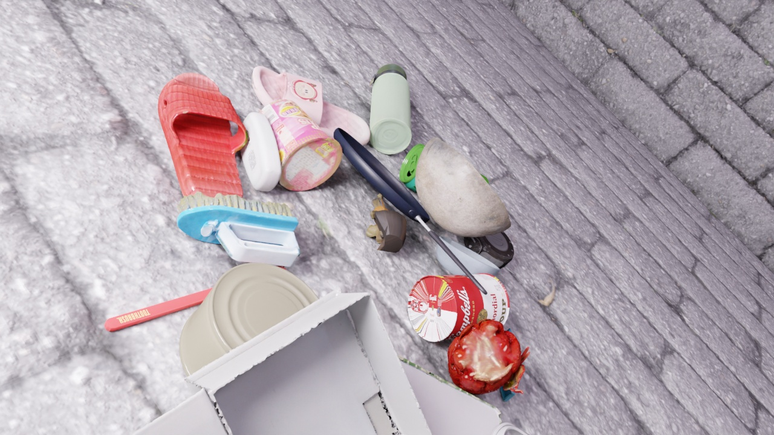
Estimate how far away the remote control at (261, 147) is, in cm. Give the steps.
Opposite edges: (252, 112), (266, 191)
Physical size across the line of sight ~ 10.9 cm
Size in pixels = sqrt((266 - 252)**2 + (191 - 112)**2) = 80 px
Focal length ~ 550 px
Depth = focal length * physical size / size in pixels = 550 * 10.9 / 80 = 74.9 cm
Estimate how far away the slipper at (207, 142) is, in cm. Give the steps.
Opposite edges: (187, 73), (223, 194)
Physical size across the line of sight ~ 16.3 cm
Size in pixels = sqrt((223 - 187)**2 + (194 - 73)**2) = 126 px
Depth = focal length * physical size / size in pixels = 550 * 16.3 / 126 = 71.2 cm
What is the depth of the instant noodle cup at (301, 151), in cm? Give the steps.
Opposite edges: (286, 100), (309, 190)
Physical size across the line of sight ~ 13.2 cm
Size in pixels = sqrt((309 - 286)**2 + (190 - 100)**2) = 93 px
Depth = focal length * physical size / size in pixels = 550 * 13.2 / 93 = 78.1 cm
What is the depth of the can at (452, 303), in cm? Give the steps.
Opposite edges: (408, 315), (505, 289)
Physical size across the line of sight ~ 13.8 cm
Size in pixels = sqrt((505 - 408)**2 + (315 - 289)**2) = 100 px
Depth = focal length * physical size / size in pixels = 550 * 13.8 / 100 = 75.9 cm
